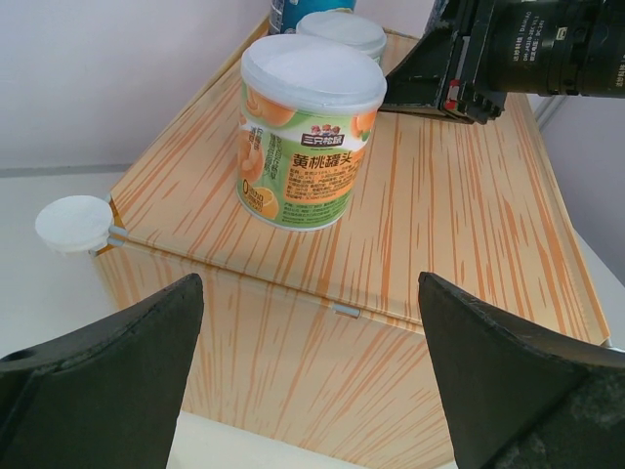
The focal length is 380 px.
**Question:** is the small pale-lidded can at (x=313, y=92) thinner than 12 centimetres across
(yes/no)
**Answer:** Yes.

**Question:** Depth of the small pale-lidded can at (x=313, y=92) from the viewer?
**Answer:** 17.6 centimetres.

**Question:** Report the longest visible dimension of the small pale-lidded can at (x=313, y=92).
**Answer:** 10.8 centimetres.

